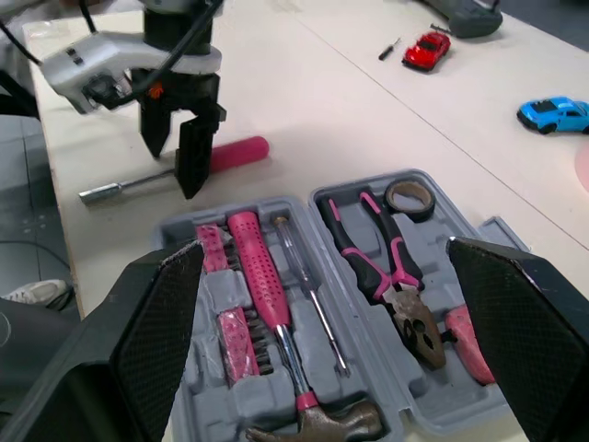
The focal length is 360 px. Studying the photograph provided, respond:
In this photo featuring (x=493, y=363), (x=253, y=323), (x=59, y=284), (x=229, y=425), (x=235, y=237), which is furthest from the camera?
(x=59, y=284)

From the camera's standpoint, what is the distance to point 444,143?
1.279 feet

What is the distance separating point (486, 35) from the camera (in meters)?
0.572

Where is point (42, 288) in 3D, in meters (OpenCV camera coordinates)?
(-0.670, 0.176, 0.924)

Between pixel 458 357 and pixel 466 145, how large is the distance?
249mm

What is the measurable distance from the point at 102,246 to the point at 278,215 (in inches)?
5.69

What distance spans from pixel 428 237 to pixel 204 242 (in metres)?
0.179

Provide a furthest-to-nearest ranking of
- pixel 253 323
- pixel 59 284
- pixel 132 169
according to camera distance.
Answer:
1. pixel 59 284
2. pixel 132 169
3. pixel 253 323

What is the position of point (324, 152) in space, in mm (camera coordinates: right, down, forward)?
(27, -71, 367)

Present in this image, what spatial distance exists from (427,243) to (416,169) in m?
0.078

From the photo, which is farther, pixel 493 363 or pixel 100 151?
pixel 100 151

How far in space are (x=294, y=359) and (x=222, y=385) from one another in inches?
1.77

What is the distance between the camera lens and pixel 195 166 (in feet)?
1.003

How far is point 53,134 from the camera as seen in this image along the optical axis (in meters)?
0.373

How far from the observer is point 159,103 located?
0.284 m

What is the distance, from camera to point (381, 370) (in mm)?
214

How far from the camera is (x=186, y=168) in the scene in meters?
0.303

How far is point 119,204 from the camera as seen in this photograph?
0.314m

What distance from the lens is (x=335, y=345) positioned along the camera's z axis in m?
0.226

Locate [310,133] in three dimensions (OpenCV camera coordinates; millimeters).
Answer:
(14, -96, 389)

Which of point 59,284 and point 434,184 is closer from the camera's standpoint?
point 434,184

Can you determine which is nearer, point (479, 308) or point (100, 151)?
point (479, 308)

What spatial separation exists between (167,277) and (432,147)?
363mm
